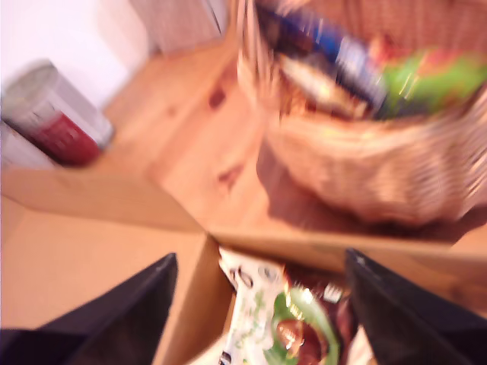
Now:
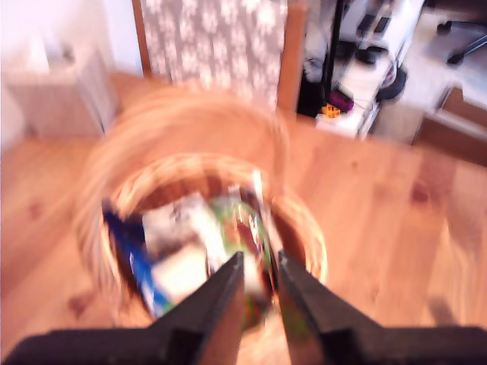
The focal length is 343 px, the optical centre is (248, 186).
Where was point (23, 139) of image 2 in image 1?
[150, 59]
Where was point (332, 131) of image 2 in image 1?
out of view
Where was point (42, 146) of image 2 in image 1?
[167, 60]
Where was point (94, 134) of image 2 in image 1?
[212, 37]
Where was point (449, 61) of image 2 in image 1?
out of view
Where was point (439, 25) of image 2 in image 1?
out of view
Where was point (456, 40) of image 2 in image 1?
out of view
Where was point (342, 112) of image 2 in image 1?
out of view
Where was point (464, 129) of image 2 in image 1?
out of view
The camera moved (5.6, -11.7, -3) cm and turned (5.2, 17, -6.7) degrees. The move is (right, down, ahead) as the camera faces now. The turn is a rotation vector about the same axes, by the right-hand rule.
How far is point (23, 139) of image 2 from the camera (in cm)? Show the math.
Same point in image 1: (150, 59)
Lens distortion: small
Without the rotation = (150, 59) rotated by (-5.2, -17, 6.7) degrees = (48, 61)
Shift in y = 61 − 139 = -78 px
Pixels from centre = 61 − 186 = -125 px
Depth = (focal length × move down − pixels from centre × move ahead) / shift = (343 × (-11.7) − (-125) × (-3)) / (-78) = (-4013.1 − 375) / (-78) = -4388.1 / (-78) = 56.3 cm
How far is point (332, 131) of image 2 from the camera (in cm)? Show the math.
Same point in image 1: out of view, so can't triangulate
Estimated depth ≈ 54.8 cm
